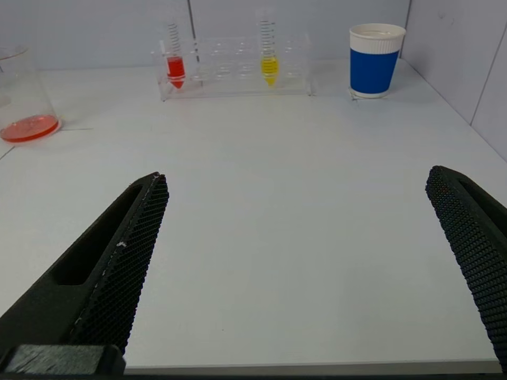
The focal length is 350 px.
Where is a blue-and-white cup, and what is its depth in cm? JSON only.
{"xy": [375, 37], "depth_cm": 45.6}
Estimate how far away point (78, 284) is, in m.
0.08
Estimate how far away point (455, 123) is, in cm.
45.1
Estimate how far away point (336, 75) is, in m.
0.60
